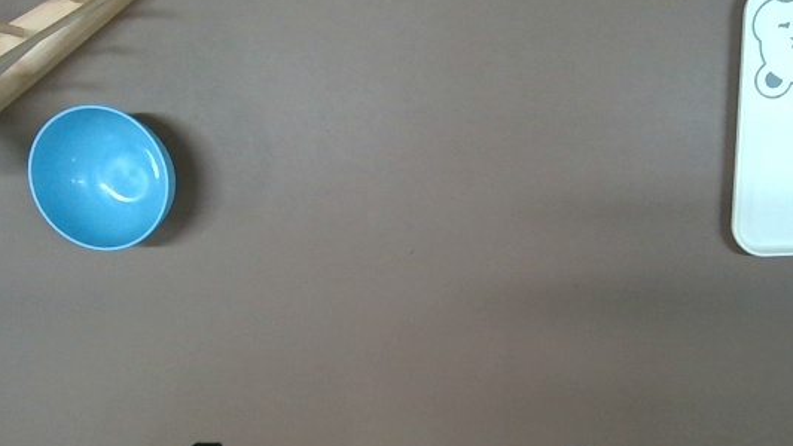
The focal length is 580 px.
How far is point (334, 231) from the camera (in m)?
0.590
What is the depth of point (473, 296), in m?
0.599
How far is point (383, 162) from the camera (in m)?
0.577
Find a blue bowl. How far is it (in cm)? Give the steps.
Location: (101, 173)
Edges: (51, 225), (148, 128)
Span in pixels = sqrt((148 - 51)^2 + (225 - 128)^2) = 137 px
True span: about 13.3 cm
Depth = focal length * true span / span in pixels = 580 * 13.3 / 137 = 56.3 cm
